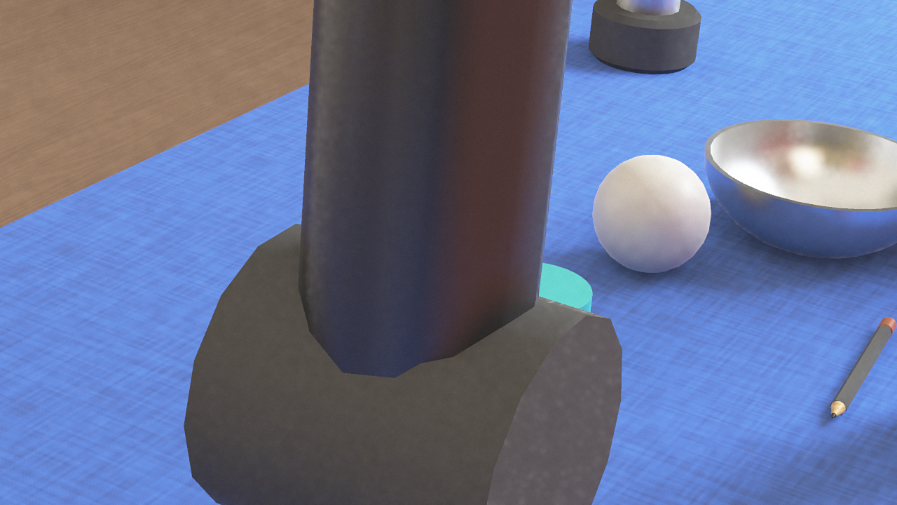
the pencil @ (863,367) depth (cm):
83
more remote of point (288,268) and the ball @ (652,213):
ball @ (652,213)
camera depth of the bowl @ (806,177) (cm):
100
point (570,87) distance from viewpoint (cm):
114
